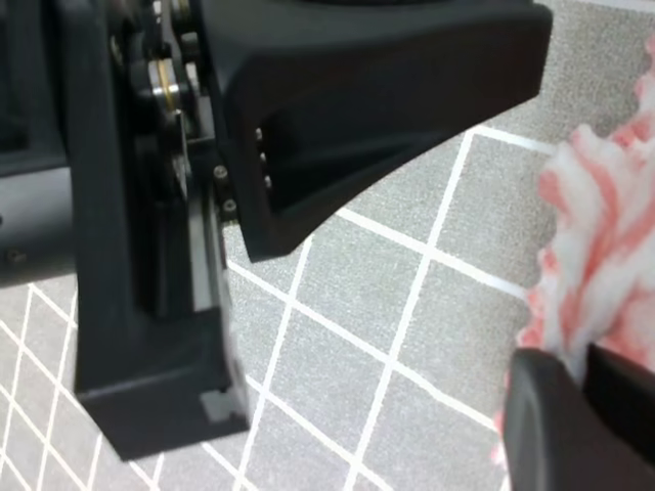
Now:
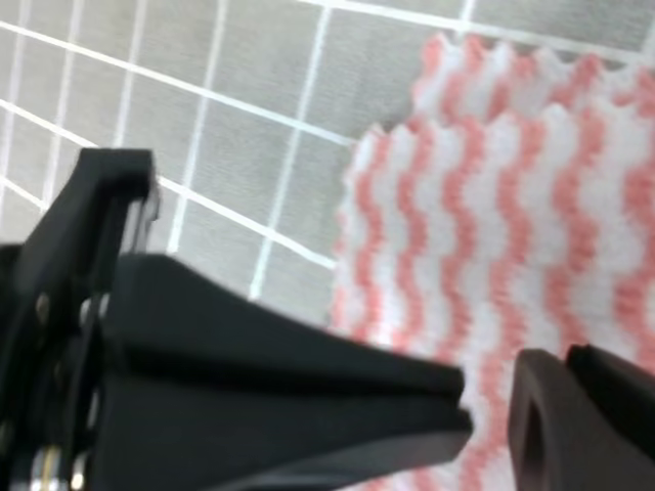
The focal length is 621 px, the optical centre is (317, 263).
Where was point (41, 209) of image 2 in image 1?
hidden
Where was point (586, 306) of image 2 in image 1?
out of view
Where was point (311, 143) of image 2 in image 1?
[488, 148]
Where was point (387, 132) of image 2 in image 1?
[600, 135]
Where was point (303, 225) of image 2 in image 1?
[474, 242]
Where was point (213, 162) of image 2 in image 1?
hidden
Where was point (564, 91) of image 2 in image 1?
out of view
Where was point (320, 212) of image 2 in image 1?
[499, 228]
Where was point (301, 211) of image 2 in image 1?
[472, 226]
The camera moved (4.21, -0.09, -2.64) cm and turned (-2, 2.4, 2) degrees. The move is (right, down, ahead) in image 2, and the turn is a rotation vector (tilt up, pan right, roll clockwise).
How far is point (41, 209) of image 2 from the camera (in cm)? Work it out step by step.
Match in image 1: hidden, so can't triangulate
Depth by eye ≈ 31.2 cm
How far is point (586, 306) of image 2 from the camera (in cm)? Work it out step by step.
Match in image 1: out of view, so can't triangulate
Depth by eye ≈ 15.2 cm
